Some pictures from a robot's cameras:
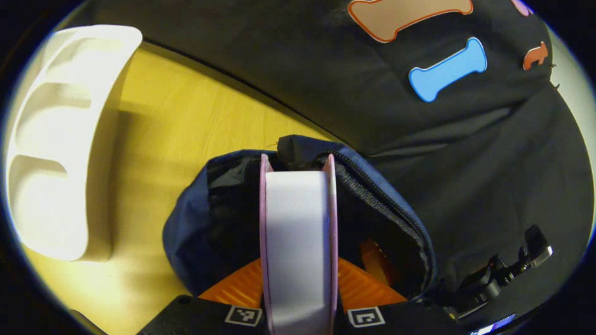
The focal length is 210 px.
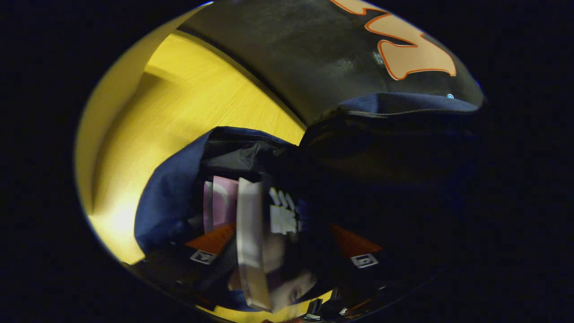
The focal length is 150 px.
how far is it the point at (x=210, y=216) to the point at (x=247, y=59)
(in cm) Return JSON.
{"estimate_cm": 42.4}
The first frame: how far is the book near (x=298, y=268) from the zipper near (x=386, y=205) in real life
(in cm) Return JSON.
{"estimate_cm": 6.5}
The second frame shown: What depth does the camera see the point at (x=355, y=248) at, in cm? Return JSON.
{"estimate_cm": 7.1}
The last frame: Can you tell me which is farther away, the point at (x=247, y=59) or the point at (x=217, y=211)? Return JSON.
{"estimate": "point at (x=247, y=59)"}
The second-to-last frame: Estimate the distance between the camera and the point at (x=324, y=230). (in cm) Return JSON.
{"estimate_cm": 10.2}
